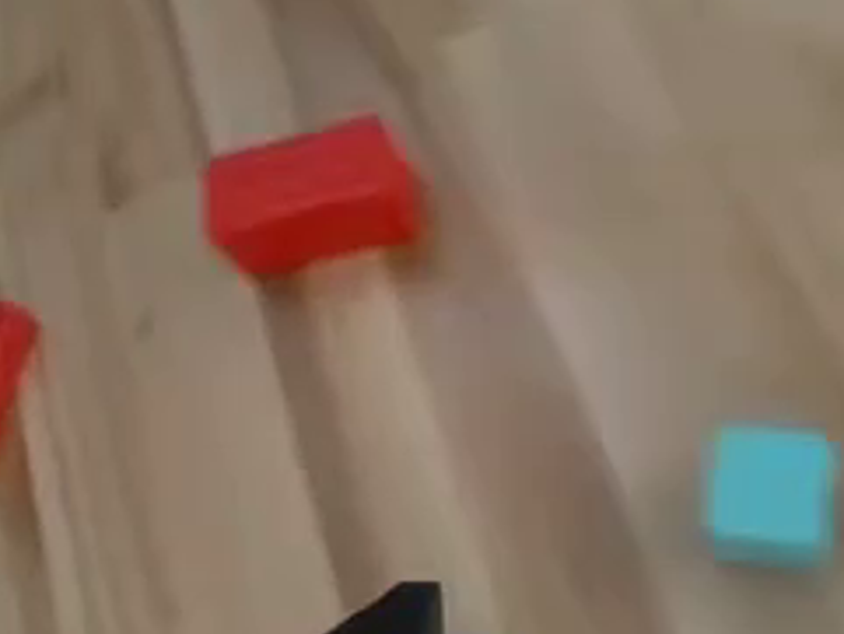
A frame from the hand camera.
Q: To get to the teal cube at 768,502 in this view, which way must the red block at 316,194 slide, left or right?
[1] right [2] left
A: 1
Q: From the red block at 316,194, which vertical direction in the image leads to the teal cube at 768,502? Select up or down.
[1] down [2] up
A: 1
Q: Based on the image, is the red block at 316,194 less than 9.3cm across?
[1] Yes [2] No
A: 1
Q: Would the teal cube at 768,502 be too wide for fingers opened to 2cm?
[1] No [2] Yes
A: 2
